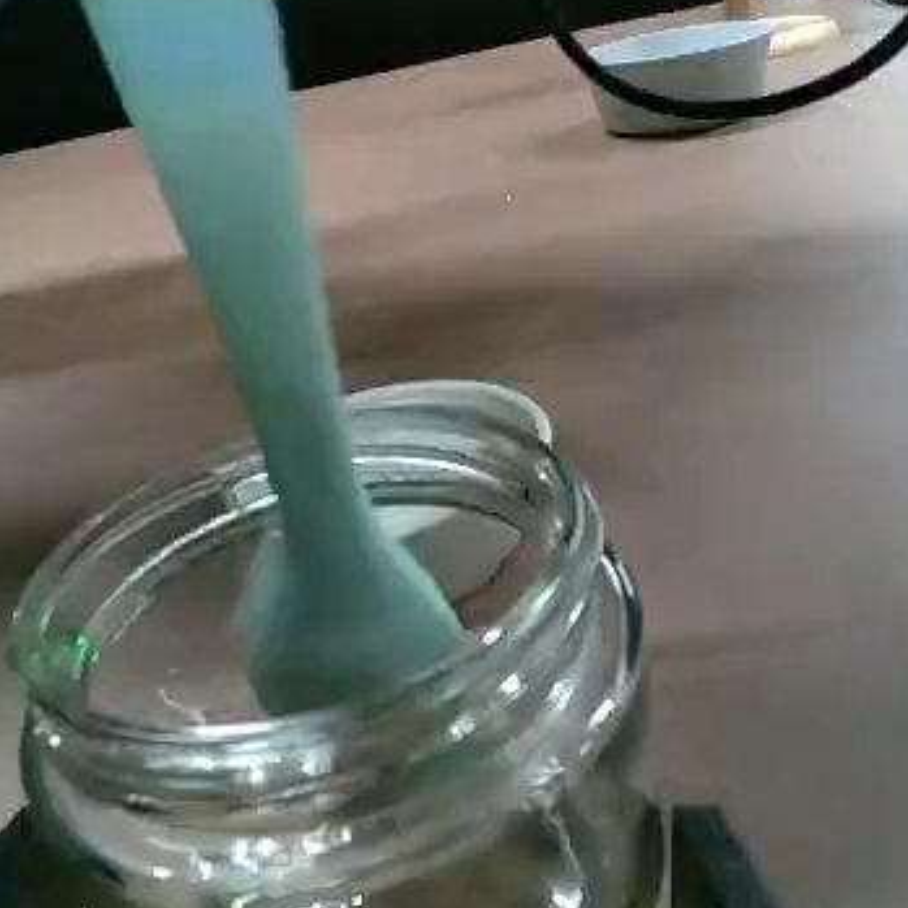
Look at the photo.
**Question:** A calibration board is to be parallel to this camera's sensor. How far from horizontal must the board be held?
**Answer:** 63°

